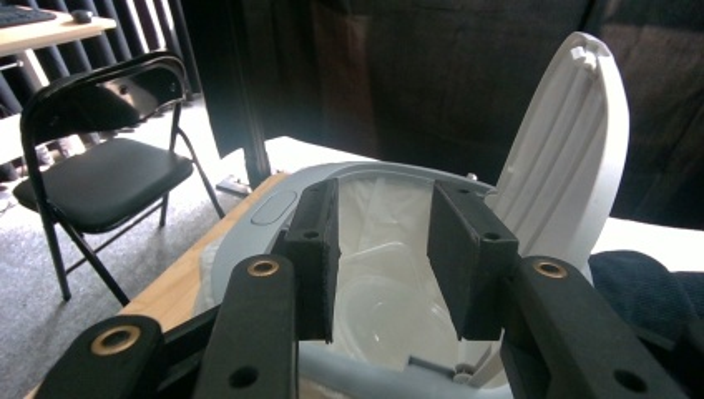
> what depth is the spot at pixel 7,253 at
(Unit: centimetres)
138 cm from the camera.
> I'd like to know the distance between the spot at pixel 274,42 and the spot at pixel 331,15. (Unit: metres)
Estimated: 0.28 m.
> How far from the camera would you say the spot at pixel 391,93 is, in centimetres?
138 cm.
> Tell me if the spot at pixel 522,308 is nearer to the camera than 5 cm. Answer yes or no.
No
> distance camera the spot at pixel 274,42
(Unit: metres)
The depth is 1.44 m.
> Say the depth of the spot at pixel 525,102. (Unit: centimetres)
Roughly 121 cm.
